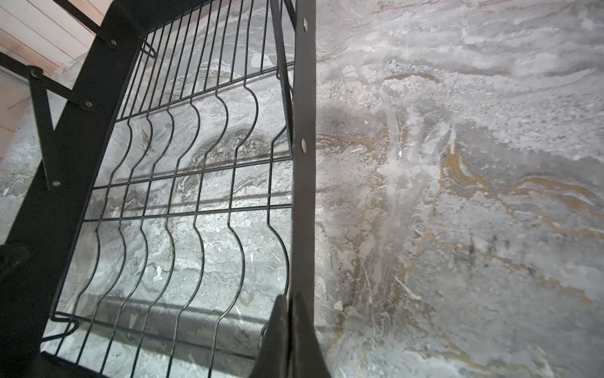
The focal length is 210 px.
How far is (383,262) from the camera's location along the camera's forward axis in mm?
139

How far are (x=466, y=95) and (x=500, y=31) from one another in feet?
0.18

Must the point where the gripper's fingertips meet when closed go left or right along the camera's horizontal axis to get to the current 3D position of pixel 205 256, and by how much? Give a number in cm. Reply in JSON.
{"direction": "left", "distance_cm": 7.4}

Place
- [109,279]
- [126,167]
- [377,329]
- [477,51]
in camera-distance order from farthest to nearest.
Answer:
[126,167]
[109,279]
[477,51]
[377,329]

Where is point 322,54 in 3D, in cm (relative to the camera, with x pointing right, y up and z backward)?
(3.5, 12.2, -21.0)

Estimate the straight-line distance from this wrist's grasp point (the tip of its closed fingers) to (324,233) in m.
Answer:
0.07

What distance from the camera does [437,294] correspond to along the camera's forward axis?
125 mm

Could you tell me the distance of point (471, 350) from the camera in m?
0.11

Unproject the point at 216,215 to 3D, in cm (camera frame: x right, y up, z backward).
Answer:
(-6.8, -2.8, -20.4)

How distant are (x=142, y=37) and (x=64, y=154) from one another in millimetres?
188

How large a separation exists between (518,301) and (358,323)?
0.277 ft

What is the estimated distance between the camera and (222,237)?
19.4 cm

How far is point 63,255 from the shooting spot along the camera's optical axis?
218mm

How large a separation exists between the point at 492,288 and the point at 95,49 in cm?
44.2

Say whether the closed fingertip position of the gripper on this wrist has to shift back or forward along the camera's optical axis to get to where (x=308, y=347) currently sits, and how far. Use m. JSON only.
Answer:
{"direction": "back", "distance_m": 0.030}

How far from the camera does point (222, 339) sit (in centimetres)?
16.6

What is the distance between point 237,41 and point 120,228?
25.9 cm

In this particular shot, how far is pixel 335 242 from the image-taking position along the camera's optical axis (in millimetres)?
153

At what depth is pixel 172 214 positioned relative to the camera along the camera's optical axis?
0.737ft

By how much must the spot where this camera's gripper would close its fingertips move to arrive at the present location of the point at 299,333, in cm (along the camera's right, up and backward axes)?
(0.5, 0.5, 2.5)

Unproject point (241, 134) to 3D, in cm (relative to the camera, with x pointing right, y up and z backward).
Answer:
(-4.8, 4.9, -22.2)

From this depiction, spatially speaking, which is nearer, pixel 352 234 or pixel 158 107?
pixel 352 234

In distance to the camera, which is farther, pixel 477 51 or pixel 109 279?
pixel 109 279

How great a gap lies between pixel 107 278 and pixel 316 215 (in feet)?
0.81

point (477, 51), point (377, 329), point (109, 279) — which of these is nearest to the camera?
point (377, 329)

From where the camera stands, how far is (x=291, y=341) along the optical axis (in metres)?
0.07

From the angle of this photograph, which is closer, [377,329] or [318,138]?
[377,329]
